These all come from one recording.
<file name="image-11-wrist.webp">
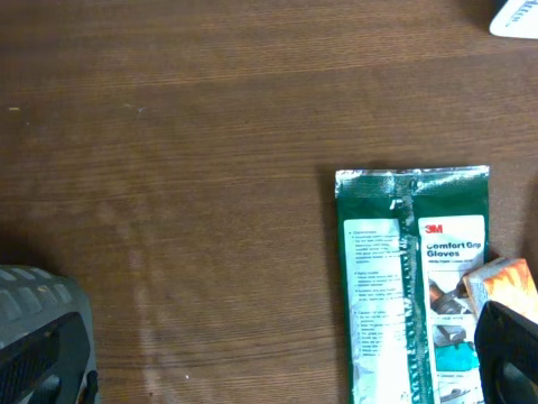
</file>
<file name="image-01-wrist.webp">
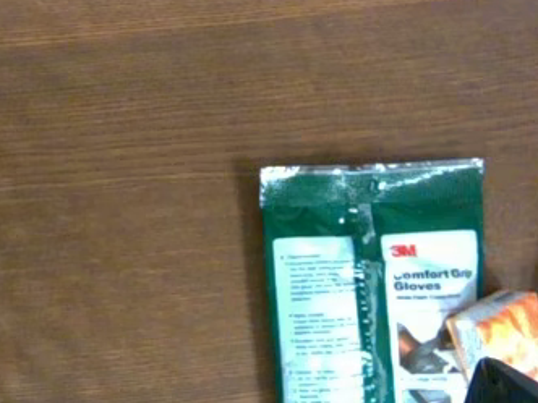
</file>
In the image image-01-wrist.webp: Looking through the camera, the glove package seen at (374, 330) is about 0.34 metres away.
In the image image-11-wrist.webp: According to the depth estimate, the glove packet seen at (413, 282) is 0.32 metres from the camera.
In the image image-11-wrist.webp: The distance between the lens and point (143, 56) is 0.36 metres.
